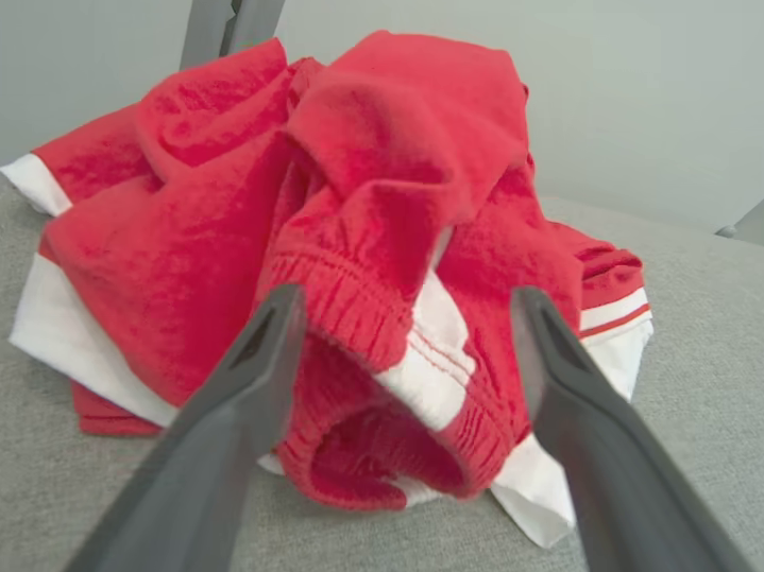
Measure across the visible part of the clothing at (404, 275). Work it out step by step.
Real span ≈ 26.4 cm
Opposite edges: (42, 209), (649, 320)
Span in the image = √((649 - 42)² + (320 - 209)²) = 617 px
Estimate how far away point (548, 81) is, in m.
0.631
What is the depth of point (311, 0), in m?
0.500
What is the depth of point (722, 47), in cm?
65.1
